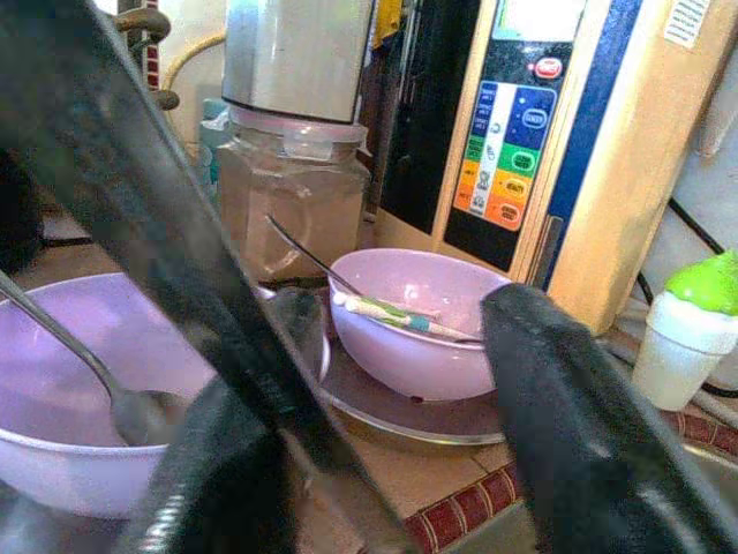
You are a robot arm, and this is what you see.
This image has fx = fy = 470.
the spot at pixel [648, 359] ↔ the smaller bowl @ [418, 365] distance ... 19 centimeters
the spoon @ [110, 387]/the smaller bowl @ [418, 365] farther from lens ... the smaller bowl
the large bowl @ [63, 391] z-depth ... 20 centimeters
lens-to-spot at pixel [313, 122] distance ... 37 centimeters
the spot at pixel [465, 366] camera depth ... 25 centimeters
the spot at pixel [693, 17] distance to camera ... 27 centimeters
distance between the large bowl @ [63, 391] and the spoon @ [110, 387] ... 2 centimeters
estimated depth of the spot at pixel [12, 257] ... 35 centimeters
